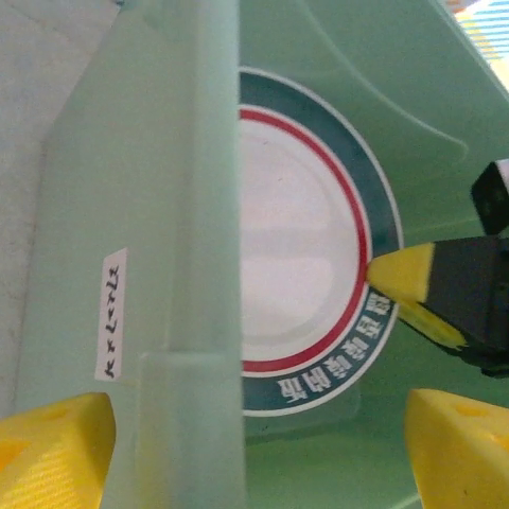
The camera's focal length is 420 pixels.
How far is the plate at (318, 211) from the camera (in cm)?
23.8
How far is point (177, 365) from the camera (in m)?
0.070
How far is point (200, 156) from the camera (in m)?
0.084
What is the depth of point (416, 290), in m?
0.219
